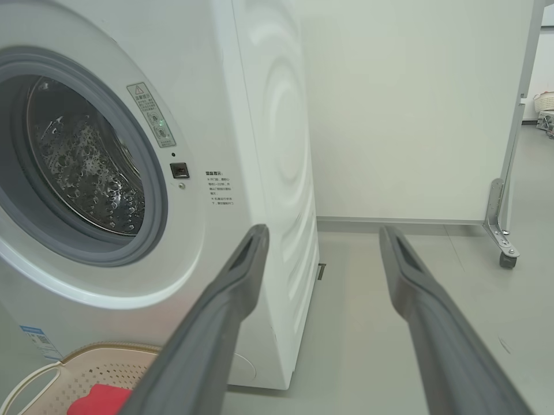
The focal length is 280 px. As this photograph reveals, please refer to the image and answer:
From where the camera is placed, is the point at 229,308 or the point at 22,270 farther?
the point at 22,270

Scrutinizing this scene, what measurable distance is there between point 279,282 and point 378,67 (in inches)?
26.93

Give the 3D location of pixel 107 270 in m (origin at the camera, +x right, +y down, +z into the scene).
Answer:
(-0.293, 0.109, 0.518)

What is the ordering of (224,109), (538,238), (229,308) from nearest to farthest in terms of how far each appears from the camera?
(229,308) → (224,109) → (538,238)

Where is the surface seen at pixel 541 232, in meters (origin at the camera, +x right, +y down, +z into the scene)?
(0.964, 0.087, 0.903)

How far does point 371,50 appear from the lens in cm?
79.8

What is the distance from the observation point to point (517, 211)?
106.4 centimetres

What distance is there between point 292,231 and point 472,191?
0.677m

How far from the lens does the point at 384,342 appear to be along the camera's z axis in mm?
622

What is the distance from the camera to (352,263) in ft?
3.073

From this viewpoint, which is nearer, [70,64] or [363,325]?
[70,64]

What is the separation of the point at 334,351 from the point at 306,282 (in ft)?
0.597

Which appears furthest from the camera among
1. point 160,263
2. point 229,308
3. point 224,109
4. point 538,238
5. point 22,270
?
point 538,238

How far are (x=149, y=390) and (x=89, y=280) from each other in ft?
1.915

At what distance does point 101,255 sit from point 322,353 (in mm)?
490

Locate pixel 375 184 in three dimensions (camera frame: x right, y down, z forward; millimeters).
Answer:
(335, -82, 940)

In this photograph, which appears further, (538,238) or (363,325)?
(538,238)

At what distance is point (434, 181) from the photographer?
0.881m

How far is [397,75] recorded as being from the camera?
800 mm

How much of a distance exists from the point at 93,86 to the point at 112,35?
2.85 inches

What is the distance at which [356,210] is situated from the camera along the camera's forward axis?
0.997 metres

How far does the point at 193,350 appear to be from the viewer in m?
0.062

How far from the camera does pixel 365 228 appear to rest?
3.735 ft
